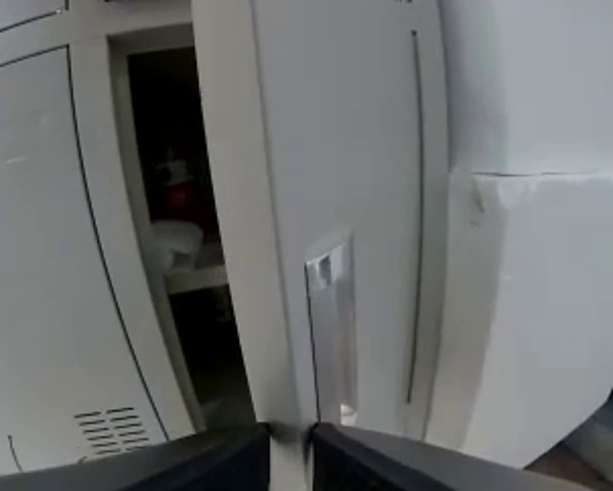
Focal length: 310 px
Can you tell how far pixel <437, 425> is from the camera? Report lengths in meters.
Answer: 0.35
Is it the case that pixel <84, 354> lies farther from the camera than pixel <80, 37>?
Answer: Yes.
Of pixel <553, 220> and pixel <179, 212>, which has the smaller depth?
Answer: pixel <553, 220>
Compute the norm of the vector from pixel <80, 37> to pixel <498, 209>. Report lengths in meters.
Answer: 0.36
Between pixel <84, 354> and pixel <437, 425>, what's the distance? Report lengths in meters.
Answer: 0.42
What's the 3D distance pixel <179, 212> to pixel <553, 220>? Report lengths in meters.
Answer: 0.51
